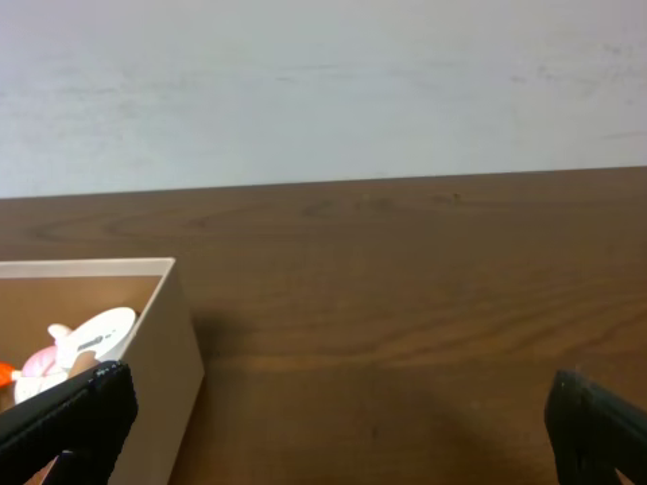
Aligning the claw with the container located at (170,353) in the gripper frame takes 0.098 m to the left and 0.097 m down.
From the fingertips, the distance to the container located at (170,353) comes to 0.192 m.
